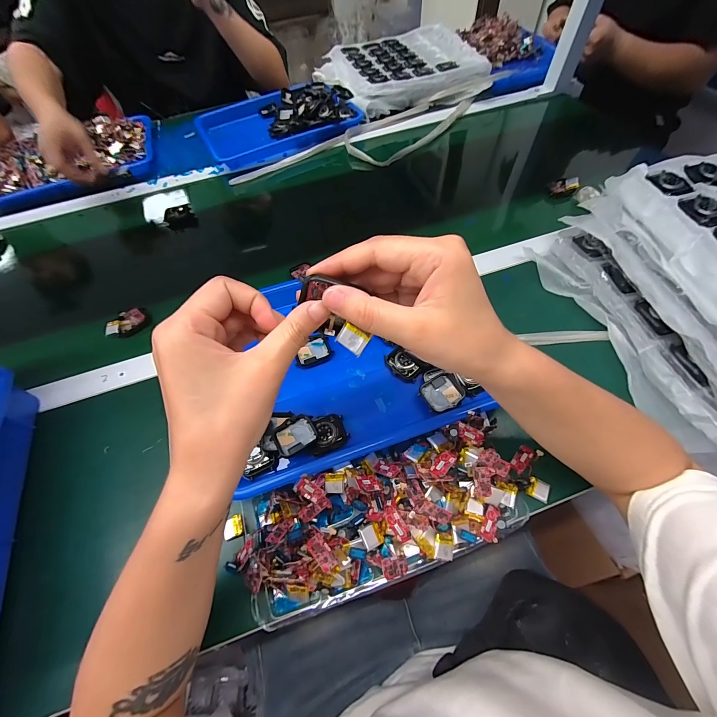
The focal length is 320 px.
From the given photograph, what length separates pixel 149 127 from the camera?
2.392 feet

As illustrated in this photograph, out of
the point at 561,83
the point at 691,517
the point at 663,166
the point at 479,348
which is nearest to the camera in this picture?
the point at 479,348

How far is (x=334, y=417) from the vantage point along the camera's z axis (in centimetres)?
33.8

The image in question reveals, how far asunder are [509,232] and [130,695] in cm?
116.3

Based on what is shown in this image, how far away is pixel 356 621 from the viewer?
0.431 m

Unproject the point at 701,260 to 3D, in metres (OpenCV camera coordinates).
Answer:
(0.342, -0.098, 0.316)

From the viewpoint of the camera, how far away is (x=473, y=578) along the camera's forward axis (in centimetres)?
44.7

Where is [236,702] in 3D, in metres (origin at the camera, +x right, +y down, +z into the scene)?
(-0.239, 0.670, 0.618)

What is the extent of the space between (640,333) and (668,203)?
145 mm

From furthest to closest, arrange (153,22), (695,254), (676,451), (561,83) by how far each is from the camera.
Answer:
1. (153,22)
2. (561,83)
3. (695,254)
4. (676,451)

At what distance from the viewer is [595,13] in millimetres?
601

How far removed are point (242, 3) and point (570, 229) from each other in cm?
96.5

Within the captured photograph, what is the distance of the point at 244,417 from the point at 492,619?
1.219ft

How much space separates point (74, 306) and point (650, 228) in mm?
1831

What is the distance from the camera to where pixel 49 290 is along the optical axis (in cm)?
123.1

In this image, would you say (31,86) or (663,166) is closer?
(663,166)

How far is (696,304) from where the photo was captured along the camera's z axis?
31.8 centimetres

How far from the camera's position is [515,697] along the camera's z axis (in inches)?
9.37

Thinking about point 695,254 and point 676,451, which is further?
point 695,254

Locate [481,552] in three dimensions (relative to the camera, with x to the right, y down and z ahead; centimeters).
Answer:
(18.0, 28.3, 46.3)

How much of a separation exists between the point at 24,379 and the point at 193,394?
1.520 metres

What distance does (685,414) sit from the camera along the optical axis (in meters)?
0.320

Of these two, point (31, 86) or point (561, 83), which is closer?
point (31, 86)
